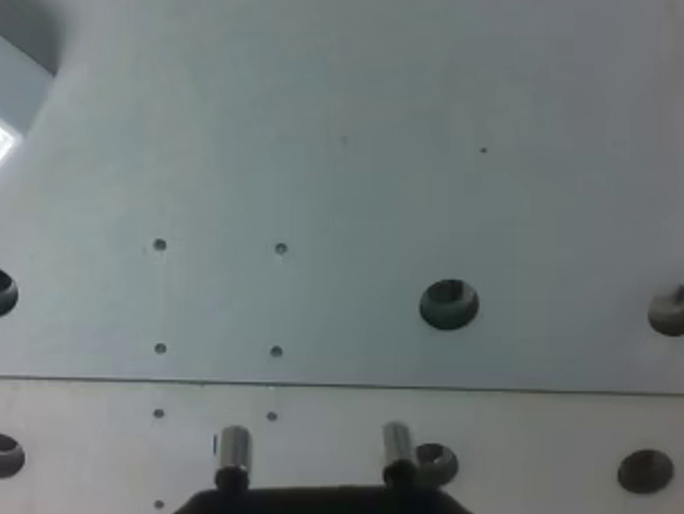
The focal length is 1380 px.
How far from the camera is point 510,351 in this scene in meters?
0.429

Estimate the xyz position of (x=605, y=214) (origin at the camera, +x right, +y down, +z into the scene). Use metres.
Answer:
(0.075, -0.012, 0.410)

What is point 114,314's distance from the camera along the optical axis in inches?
16.38

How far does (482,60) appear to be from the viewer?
386 mm

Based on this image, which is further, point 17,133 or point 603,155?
point 603,155

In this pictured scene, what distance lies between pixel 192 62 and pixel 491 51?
81 mm

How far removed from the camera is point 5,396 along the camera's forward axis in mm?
427

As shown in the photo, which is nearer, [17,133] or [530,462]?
[17,133]

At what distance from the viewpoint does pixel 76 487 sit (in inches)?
17.48

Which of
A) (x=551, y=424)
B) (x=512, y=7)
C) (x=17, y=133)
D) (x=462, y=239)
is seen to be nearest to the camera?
(x=17, y=133)

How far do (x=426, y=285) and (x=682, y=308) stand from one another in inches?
3.02

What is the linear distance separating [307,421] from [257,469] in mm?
24

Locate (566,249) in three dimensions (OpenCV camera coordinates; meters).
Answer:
(0.065, -0.003, 0.414)

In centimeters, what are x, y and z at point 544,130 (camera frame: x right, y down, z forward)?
(5.6, -3.5, 39.7)

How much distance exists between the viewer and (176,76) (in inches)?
15.09

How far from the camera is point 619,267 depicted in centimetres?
41.7

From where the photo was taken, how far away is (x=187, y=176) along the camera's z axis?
397 mm

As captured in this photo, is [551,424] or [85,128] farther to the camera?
[551,424]

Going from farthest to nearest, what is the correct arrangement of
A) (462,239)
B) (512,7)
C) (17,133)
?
(462,239)
(512,7)
(17,133)

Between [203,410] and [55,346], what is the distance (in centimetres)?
4.9

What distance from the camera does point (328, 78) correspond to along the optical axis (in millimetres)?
386

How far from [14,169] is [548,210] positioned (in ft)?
0.497

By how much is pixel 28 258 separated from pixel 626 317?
17.7 cm
